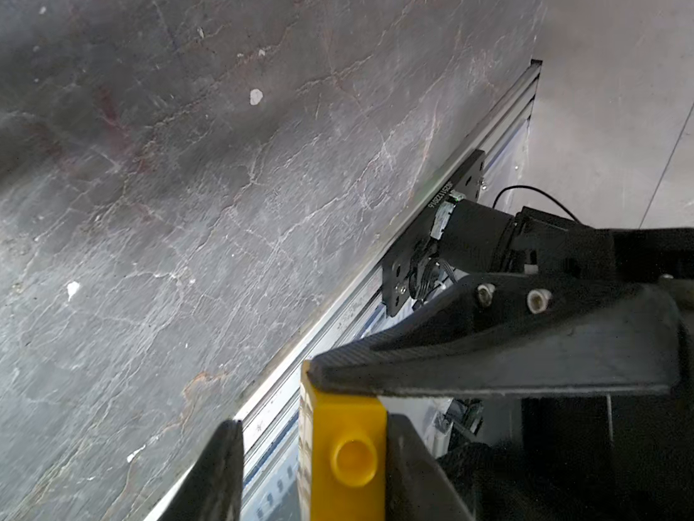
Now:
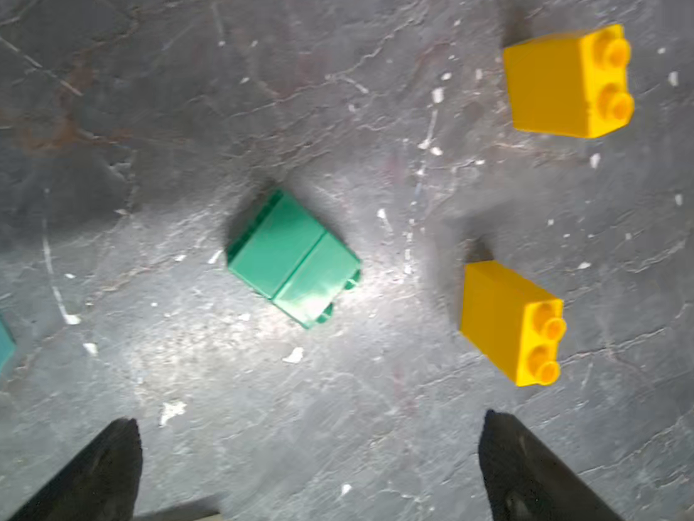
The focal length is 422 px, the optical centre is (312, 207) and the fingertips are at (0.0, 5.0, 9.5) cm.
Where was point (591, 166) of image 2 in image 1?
out of view
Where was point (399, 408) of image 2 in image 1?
[124, 163]
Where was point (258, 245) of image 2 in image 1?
out of view
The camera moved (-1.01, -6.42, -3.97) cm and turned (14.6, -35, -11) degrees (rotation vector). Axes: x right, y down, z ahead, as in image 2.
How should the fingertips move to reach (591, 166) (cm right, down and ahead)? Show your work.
In image 1: out of view, so can't triangulate
Estimated depth ≈ 19.0 cm
Right of the camera ≈ 12.6 cm
Down from the camera ≈ -1.7 cm
From the fingertips = (right, down, depth) - fingertips = (12.6, -1.7, 19.0) - (0.0, 5.0, 9.5) = (12.6, -6.7, 9.5) cm
If I closed now, would that point be between the fingertips? no
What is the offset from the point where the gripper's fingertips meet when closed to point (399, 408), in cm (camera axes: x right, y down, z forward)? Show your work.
In image 1: (124, 163)
Lens distortion: small, but non-square pixels can throw off triangulation
Estimated depth ≈ 19.2 cm
Right of the camera ≈ 4.0 cm
Down from the camera ≈ 8.6 cm
From the fingertips = (right, down, depth) - fingertips = (4.0, 8.6, 19.2) - (0.0, 5.0, 9.5) = (4.0, 3.6, 9.7) cm
If I closed now, would that point be between the fingertips? no
